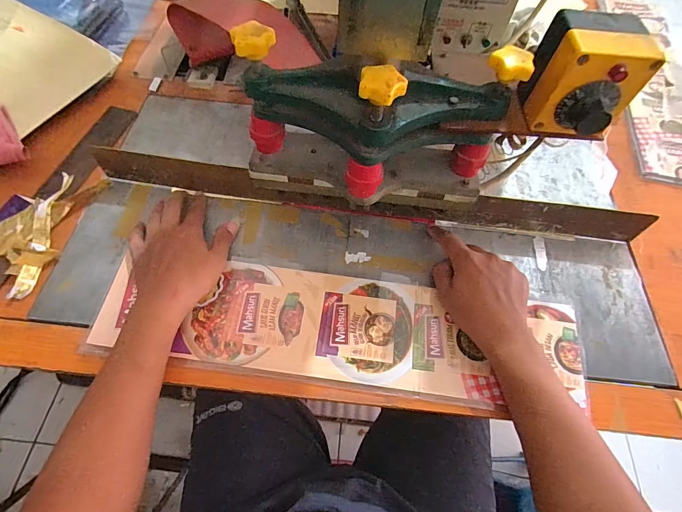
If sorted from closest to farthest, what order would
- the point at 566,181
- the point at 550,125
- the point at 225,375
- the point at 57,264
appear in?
1. the point at 550,125
2. the point at 225,375
3. the point at 57,264
4. the point at 566,181

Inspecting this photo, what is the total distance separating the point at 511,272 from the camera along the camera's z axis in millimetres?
395

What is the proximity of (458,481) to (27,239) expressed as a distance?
66.5 cm

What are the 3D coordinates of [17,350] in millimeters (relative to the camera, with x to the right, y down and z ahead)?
(-361, 106, 391)

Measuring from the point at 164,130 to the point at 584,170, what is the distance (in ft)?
2.20

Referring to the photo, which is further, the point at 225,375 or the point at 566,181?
the point at 566,181

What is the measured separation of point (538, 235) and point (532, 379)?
22.9 cm

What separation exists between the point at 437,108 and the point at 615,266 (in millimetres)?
350

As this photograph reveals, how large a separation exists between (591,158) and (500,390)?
431 millimetres

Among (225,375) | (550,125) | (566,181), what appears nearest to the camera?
(550,125)

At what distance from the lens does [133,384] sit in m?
0.34

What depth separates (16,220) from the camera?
0.45m

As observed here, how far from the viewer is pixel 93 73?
56.7 centimetres

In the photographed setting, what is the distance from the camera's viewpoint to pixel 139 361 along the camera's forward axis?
1.115 feet

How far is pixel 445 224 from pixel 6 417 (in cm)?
144.9

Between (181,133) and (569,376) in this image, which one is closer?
(569,376)

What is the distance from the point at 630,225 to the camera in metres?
0.47

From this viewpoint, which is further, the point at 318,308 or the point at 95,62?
the point at 95,62

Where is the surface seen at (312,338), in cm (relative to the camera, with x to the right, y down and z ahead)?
(-3.3, 9.5, 40.4)

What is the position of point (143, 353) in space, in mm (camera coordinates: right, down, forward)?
(-194, 96, 344)

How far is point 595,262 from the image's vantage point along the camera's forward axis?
476mm

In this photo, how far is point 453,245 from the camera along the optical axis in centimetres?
41.4

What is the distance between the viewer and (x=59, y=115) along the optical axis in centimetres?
53.5
